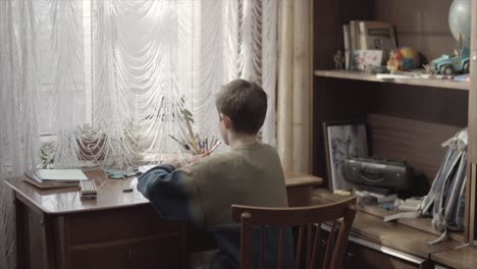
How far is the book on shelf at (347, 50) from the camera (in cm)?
342.6
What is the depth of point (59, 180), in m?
2.805
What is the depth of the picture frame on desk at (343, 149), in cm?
348.2
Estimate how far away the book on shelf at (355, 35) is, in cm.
340.0
